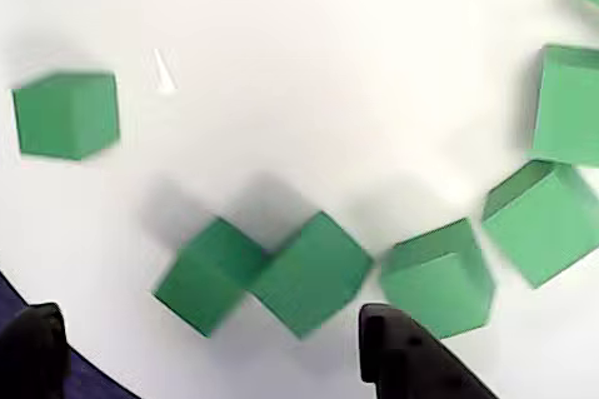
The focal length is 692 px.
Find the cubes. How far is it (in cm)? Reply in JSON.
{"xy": [312, 273], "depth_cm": 17.9}
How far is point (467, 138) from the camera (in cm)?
17.2
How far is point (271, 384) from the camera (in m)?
0.22
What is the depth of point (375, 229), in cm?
19.2
